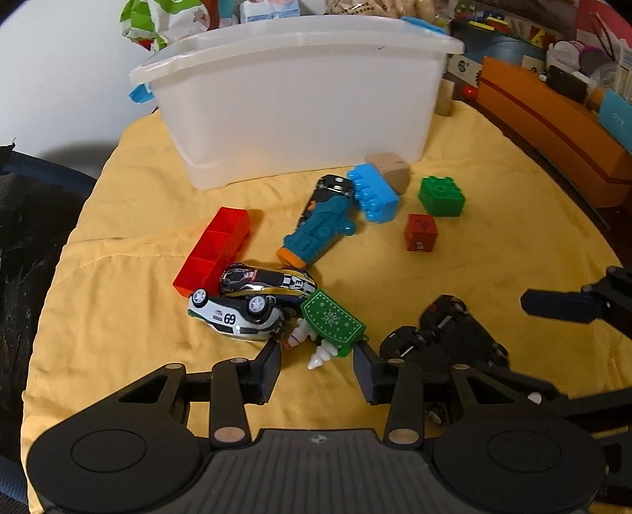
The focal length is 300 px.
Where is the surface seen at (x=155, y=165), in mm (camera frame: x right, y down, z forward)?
(-198, -143, 305)

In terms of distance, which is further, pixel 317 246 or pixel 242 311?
pixel 317 246

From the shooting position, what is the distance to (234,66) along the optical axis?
0.170 m

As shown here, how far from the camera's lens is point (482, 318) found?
0.588ft

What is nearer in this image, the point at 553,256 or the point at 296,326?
the point at 296,326

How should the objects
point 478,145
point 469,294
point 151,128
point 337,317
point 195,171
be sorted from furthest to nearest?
point 151,128 → point 478,145 → point 195,171 → point 469,294 → point 337,317

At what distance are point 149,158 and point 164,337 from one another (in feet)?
0.885

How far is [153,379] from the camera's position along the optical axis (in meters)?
0.084

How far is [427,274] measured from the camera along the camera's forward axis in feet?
0.667

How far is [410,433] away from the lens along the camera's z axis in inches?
2.37

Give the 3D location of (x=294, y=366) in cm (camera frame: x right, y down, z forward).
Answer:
(-1.3, 5.0, 16.8)

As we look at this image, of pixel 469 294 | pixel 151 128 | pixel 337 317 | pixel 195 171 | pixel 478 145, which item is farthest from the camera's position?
pixel 151 128

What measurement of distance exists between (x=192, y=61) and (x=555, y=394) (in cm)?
29.1

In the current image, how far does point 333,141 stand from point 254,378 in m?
0.224

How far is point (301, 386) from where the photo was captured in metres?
0.161

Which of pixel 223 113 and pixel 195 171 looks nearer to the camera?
pixel 223 113

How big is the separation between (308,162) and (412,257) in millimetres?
135

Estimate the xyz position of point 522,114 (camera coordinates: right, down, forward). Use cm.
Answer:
(34.3, -27.6, 34.1)

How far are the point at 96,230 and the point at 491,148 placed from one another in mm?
467

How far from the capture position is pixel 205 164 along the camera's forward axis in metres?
0.246

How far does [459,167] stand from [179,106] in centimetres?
27.8

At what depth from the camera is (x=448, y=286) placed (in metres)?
0.196

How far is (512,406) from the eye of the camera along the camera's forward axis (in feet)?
0.201
